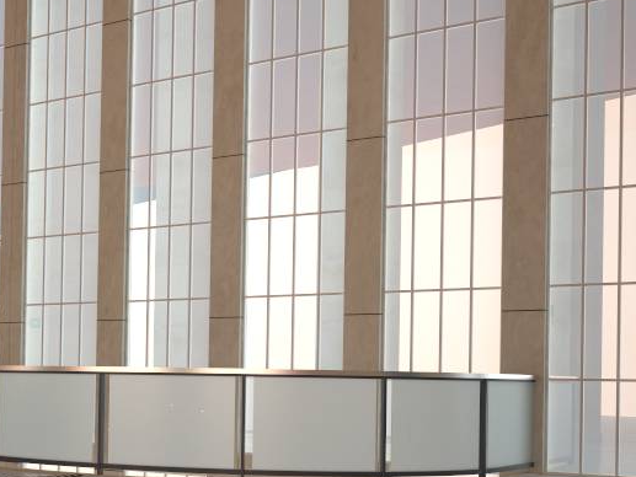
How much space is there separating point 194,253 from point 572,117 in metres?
8.55

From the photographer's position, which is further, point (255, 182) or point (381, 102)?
point (255, 182)

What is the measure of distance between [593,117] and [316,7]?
21.0ft

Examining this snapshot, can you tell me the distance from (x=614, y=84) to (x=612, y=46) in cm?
68

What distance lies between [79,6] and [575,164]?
1300 cm

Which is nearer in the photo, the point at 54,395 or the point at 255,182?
the point at 54,395

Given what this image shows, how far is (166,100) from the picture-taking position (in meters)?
25.1

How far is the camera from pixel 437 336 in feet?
69.2

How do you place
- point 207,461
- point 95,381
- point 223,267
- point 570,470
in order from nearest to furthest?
point 207,461, point 570,470, point 223,267, point 95,381

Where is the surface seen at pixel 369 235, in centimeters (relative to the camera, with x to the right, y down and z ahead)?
(101, -4, 2193)

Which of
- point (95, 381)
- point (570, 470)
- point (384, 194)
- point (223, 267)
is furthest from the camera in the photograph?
point (95, 381)

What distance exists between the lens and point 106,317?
25.1m

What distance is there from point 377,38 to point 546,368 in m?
7.34

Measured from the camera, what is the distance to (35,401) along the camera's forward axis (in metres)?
17.7

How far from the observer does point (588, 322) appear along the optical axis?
19.7m

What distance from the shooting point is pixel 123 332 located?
24.9 m

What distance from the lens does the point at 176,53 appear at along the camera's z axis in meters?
25.1

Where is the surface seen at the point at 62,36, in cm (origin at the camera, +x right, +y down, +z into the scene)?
(-630, -496, 2701)

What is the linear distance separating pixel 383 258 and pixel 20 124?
35.4ft

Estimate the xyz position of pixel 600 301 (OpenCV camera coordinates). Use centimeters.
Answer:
(492, 114, 1966)

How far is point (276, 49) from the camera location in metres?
23.7

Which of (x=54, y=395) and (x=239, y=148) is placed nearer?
(x=54, y=395)

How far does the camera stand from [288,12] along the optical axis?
23699 millimetres
